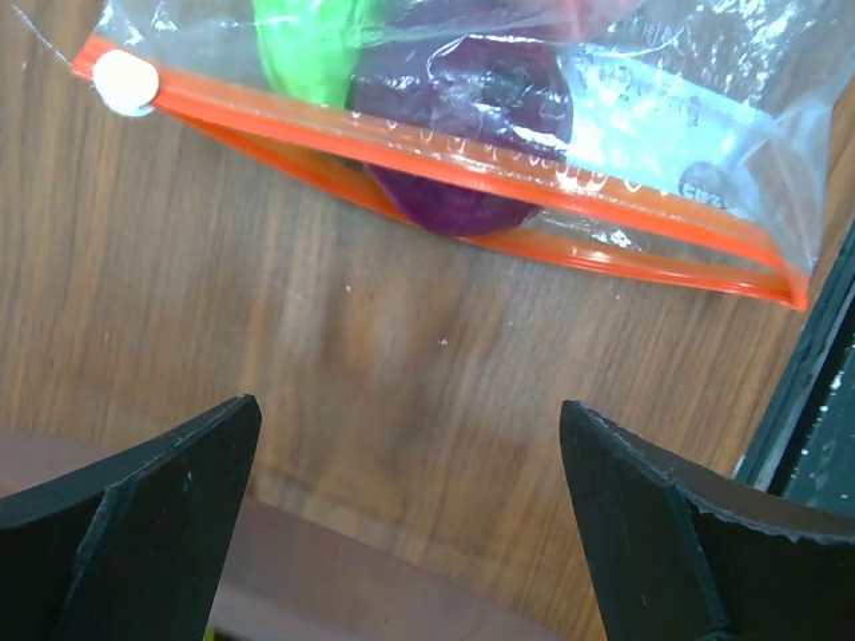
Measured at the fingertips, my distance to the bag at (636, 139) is 151 millimeters.
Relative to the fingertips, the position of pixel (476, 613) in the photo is lower.
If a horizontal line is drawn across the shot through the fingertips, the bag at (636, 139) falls above it.
